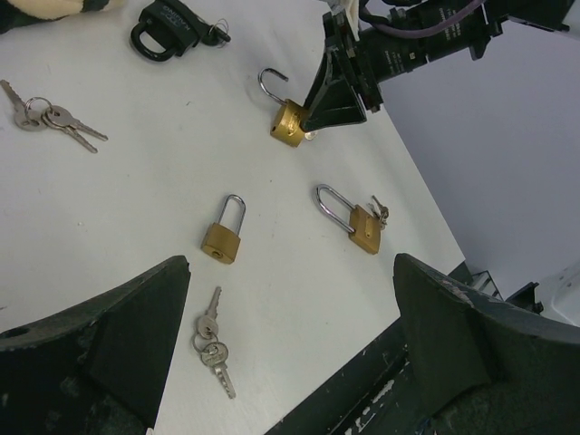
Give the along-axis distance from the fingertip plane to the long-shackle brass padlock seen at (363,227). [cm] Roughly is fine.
20 centimeters

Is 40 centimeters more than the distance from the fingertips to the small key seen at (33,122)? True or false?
True

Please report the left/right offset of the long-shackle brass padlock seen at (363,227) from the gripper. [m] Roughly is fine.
0.09 meters right

